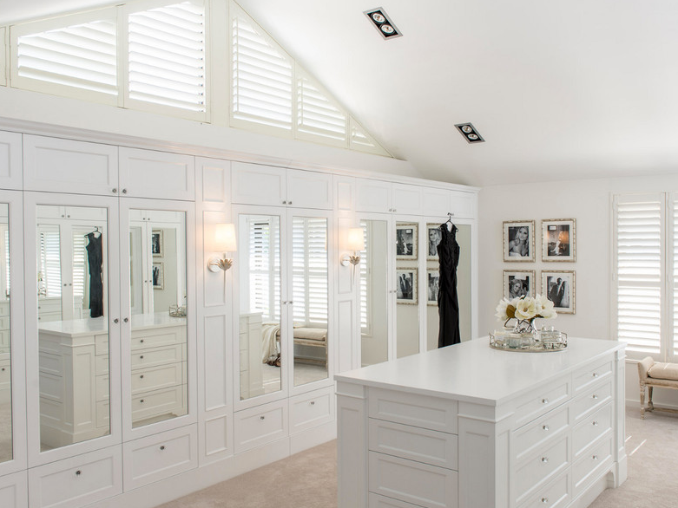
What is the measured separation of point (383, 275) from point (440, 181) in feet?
5.82

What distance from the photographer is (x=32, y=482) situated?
3.43m

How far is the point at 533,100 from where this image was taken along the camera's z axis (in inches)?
204

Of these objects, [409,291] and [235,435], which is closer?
[235,435]

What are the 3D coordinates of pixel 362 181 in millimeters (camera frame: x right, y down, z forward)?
(224, -685, 5620)

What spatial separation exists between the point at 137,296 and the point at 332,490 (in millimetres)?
1894

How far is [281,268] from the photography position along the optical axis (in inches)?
192

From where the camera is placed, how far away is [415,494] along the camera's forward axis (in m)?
2.92

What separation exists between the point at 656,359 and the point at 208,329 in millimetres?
4654

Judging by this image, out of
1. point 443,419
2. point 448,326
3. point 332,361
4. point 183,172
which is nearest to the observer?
point 443,419

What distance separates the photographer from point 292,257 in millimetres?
4974

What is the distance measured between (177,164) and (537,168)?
4.07 metres

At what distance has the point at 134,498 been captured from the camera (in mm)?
3898

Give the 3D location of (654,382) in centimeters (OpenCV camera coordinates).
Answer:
(306, 125, 560)

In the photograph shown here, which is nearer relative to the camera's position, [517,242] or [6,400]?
[6,400]

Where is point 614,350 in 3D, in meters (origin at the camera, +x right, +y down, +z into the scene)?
(1.94, 0.68, 4.09)

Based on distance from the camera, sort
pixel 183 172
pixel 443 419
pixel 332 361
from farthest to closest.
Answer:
pixel 332 361, pixel 183 172, pixel 443 419

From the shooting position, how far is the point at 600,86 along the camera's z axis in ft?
15.6

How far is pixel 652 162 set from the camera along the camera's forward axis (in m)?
5.85

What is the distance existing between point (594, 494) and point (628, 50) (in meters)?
3.16

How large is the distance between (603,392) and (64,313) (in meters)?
3.48

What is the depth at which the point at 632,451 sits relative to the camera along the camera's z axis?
15.8 ft

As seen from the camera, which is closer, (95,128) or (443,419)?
(443,419)
